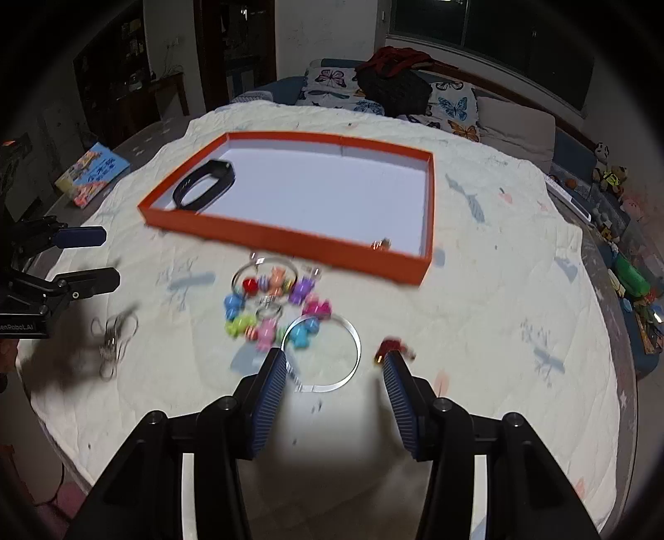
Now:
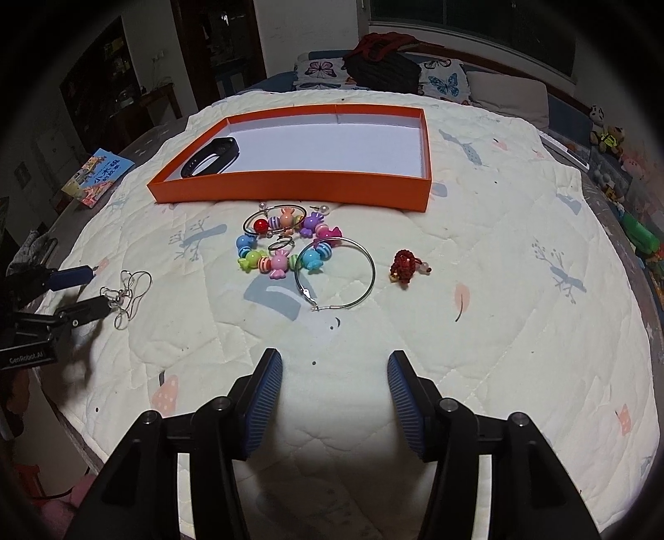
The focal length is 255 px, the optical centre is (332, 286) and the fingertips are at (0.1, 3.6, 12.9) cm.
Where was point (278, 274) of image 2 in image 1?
[264, 348]
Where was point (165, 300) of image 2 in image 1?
[153, 351]
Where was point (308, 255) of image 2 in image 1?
[296, 331]
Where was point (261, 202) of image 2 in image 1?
[252, 250]
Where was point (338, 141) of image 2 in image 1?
[340, 180]
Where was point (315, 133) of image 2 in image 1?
[316, 166]
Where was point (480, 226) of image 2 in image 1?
[473, 303]
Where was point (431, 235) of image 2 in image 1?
[422, 314]
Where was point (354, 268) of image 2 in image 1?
[340, 346]
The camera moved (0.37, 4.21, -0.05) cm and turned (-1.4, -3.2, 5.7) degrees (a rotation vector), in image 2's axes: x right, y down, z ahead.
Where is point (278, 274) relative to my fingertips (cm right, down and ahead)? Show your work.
In image 1: (264, 348)
Lens distortion: small
Corrected for the turn = (264, 348) rotated by (1.4, 3.2, -5.7) degrees = (285, 346)
Parallax in y = 346 − 274 = 72 px
Pixels from centre = 346 − 286 = 60 px
Depth = (focal length × move down − pixels from centre × move ahead) ÷ parallax = (255 × 4.21 − 60 × (-0.05)) ÷ 72 = (1073.55 − (-3)) ÷ 72 = 1076.55 ÷ 72 = 15.0 cm
Right of the camera = (x − centre x) × depth ÷ focal length = (278 − 332) × 15.0 ÷ 255 = -3.2 cm
Down from the camera = (y − centre y) × depth ÷ focal length = (274 − 286) × 15.0 ÷ 255 = -0.7 cm
From the fingertips = (right, down, depth) − fingertips = (-3.2, -0.7, 15.0) − (0.1, 3.6, 12.9) = (-3.3, -4.3, 2.1) cm
If I closed now, would that point be between the fingertips? no
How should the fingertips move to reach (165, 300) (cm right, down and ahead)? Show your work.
In image 1: (153, 351)
Lens distortion: too large to triangulate
Depth ≈ 14.6 cm
Right of the camera ≈ -11.4 cm
Down from the camera ≈ 1.0 cm
From the fingertips = (right, down, depth) − fingertips = (-11.4, 1.0, 14.6) − (0.1, 3.6, 12.9) = (-11.5, -2.6, 1.7) cm
If I closed now, would that point be between the fingertips? no
